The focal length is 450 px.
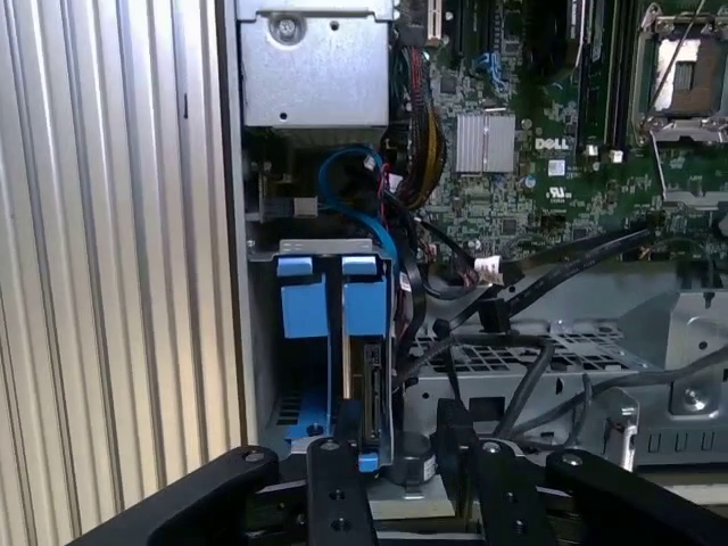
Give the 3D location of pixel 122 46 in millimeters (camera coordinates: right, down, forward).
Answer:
(-183, -175, 336)

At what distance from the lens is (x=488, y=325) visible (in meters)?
0.190

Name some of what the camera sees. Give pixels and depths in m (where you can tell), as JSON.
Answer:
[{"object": "perforated cage", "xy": [530, 356]}, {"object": "disk", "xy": [366, 308], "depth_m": 0.219}, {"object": "small black plug", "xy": [491, 315], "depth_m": 0.188}, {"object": "blue cable", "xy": [324, 182]}]

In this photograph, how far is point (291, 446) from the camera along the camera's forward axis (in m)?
0.244

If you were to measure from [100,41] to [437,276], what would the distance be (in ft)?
1.028

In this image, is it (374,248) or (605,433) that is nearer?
(374,248)

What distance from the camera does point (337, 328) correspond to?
240 mm

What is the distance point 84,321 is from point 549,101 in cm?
40.9

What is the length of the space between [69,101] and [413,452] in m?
0.355

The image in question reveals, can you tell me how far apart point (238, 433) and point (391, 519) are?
0.206 metres

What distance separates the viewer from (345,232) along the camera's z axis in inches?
10.61

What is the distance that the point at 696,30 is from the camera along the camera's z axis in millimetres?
331

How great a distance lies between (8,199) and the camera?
35.1 centimetres

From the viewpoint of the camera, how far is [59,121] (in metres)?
0.342

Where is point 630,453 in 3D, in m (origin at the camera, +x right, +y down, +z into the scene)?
(0.141, 0.093, 0.236)

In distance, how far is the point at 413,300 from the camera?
0.823 feet

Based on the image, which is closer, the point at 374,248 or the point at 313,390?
the point at 374,248

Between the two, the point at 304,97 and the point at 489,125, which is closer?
the point at 304,97
